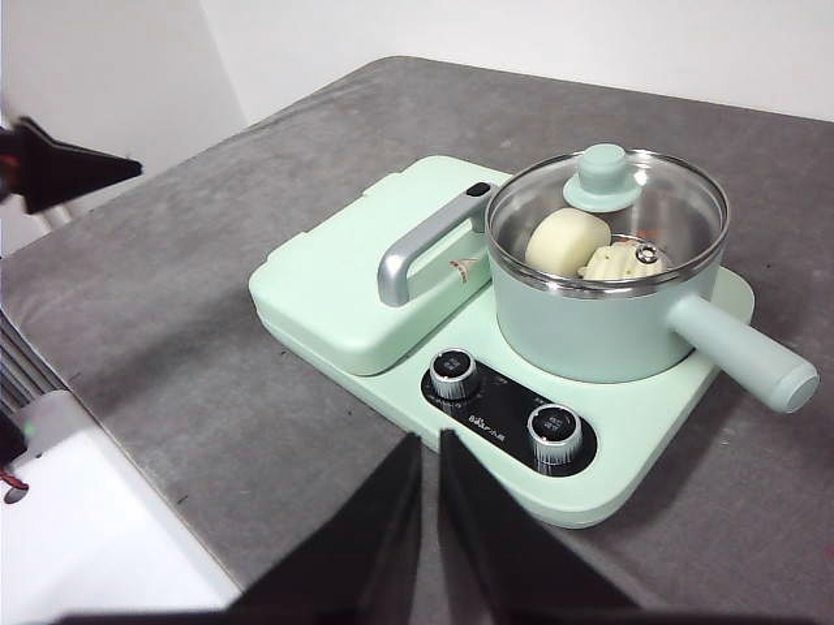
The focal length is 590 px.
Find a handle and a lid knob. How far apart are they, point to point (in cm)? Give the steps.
Handle: at (471, 205), depth ~ 46.5 cm
Lid knob: at (603, 185), depth ~ 37.0 cm
Offset across the image ~ 7.6 cm
Depth offset = 46.5 - 37.0 = 9.5 cm
Straight-line distance = sqrt(offset across the image**2 + depth offset**2) = sqrt(7.6**2 + 9.5**2) = 12.2 cm
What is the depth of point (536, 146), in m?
0.778
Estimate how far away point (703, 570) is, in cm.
35.9
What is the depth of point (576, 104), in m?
0.847
